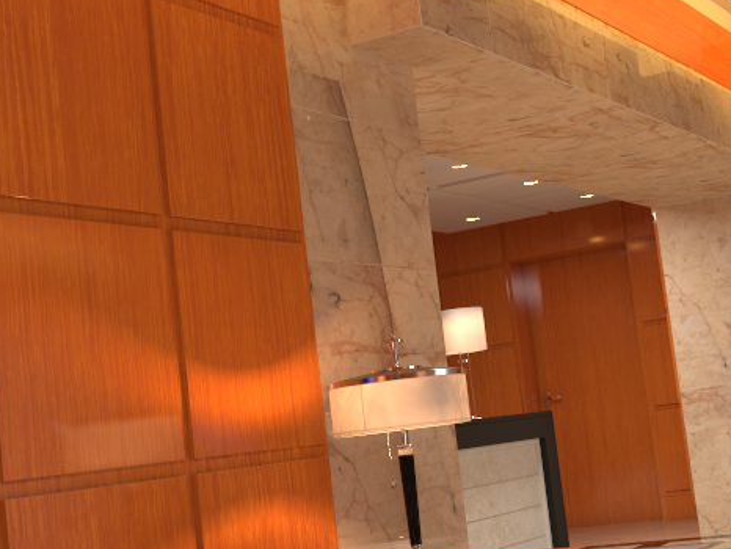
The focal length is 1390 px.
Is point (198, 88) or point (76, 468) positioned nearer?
point (76, 468)

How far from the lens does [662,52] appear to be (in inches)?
370

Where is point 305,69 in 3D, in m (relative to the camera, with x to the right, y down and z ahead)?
(-0.24, -0.81, 5.58)

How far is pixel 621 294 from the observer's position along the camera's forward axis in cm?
1349

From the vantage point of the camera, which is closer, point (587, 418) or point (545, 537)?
point (545, 537)

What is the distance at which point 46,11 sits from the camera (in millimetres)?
4336

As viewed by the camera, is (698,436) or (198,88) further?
(698,436)

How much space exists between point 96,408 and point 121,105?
0.99 metres

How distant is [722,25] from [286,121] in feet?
21.4

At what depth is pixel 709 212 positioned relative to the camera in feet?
37.1

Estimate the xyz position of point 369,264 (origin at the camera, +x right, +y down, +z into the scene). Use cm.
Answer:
(2, -4, 576)

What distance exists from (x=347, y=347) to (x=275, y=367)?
56 centimetres

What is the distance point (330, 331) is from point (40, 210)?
1.52m

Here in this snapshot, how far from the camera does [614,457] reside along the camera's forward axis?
13455mm

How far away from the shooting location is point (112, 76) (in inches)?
179

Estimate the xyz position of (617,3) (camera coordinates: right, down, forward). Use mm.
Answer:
(1608, -1735, 8772)

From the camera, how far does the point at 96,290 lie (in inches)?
170

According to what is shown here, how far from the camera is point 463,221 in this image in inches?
492

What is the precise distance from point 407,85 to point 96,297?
2.38 meters

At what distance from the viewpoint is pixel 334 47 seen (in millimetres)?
5798

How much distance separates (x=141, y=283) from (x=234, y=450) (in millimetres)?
674

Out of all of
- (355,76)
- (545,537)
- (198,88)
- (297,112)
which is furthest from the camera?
(545,537)

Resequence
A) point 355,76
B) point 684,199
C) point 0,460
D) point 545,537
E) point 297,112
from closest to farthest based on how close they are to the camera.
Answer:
point 0,460, point 297,112, point 355,76, point 545,537, point 684,199
